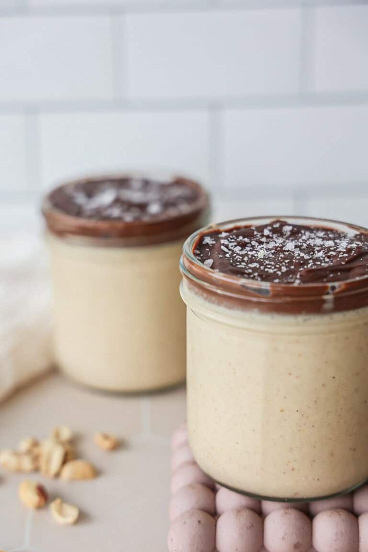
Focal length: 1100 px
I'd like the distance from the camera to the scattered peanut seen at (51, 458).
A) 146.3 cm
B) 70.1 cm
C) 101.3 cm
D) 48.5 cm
D)
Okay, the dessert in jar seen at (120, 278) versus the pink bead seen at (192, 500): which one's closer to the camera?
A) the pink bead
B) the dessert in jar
A)
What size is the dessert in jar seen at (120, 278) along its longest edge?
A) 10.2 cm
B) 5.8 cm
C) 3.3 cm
A)
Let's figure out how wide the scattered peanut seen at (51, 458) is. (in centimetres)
1.0 cm
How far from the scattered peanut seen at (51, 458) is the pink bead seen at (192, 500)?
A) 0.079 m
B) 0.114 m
A)
